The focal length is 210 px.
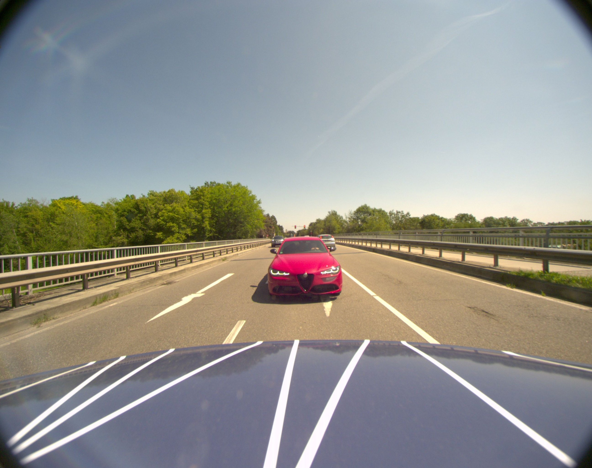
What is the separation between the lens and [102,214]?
5334 centimetres

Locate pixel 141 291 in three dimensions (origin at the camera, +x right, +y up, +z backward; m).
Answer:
(-4.88, -1.73, -6.50)

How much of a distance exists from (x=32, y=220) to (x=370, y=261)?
66.0 m

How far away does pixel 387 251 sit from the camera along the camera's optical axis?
14096 mm

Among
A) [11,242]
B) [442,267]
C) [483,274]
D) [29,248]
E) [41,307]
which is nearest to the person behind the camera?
[41,307]

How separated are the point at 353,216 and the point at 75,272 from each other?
183ft

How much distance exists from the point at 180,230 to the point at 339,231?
3785cm

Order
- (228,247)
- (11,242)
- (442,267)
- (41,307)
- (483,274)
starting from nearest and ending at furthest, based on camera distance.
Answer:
(41,307), (483,274), (442,267), (228,247), (11,242)

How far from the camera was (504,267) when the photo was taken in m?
7.50

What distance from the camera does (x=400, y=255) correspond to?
463 inches

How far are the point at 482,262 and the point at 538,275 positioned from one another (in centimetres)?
264

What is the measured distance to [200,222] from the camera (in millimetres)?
39652

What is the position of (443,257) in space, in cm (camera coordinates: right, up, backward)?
(738, -106, -1047)

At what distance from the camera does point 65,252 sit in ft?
111

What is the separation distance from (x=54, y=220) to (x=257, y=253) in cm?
5286

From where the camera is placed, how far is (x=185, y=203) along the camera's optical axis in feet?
126

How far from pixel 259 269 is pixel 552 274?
1023cm

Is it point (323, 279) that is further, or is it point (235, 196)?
point (235, 196)

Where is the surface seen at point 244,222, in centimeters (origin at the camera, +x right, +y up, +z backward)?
(-1259, 340, -5020)

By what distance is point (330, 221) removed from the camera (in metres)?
57.2

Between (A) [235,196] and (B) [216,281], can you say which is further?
(A) [235,196]

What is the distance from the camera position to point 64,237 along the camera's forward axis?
33.0 metres

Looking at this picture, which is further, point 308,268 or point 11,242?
point 11,242
